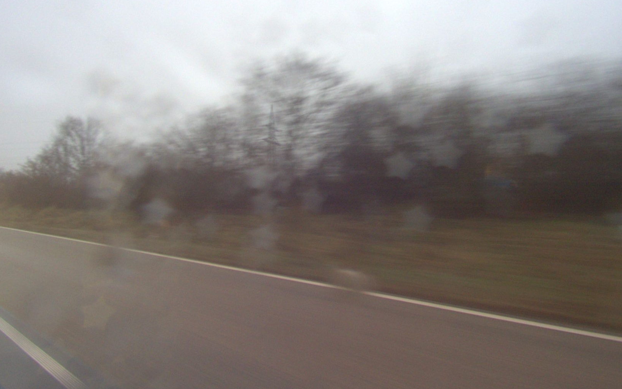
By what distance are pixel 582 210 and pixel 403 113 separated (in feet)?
18.1

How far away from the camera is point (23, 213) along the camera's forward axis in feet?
93.6

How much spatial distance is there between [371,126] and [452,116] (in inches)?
91.4

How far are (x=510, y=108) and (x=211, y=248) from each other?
28.8 ft

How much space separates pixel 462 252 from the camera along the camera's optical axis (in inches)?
316

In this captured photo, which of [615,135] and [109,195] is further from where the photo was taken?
[109,195]

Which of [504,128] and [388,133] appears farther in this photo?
[388,133]

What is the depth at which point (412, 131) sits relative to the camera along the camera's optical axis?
37.3 ft

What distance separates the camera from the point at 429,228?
359 inches

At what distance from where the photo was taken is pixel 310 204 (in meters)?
12.4

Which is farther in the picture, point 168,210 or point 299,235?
point 168,210

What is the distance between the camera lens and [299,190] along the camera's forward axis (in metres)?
12.8

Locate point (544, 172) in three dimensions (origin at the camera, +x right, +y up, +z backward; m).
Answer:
(5.16, 0.48, -8.79)

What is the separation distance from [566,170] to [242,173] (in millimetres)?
10068

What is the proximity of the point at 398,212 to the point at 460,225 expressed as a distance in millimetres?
1684

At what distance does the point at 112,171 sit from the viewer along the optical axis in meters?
21.5

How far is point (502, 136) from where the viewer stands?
961cm

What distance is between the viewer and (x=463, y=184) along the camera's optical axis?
9418mm

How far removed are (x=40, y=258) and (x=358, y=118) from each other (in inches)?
385

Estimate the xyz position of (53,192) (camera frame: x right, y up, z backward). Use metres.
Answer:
(-18.21, 0.15, -25.83)

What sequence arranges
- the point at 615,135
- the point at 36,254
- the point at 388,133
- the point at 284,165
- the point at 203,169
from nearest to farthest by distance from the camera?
1. the point at 615,135
2. the point at 36,254
3. the point at 388,133
4. the point at 284,165
5. the point at 203,169

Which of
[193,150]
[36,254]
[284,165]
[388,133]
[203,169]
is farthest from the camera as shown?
[193,150]

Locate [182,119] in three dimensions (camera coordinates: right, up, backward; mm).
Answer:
(-6796, 3825, -19709)
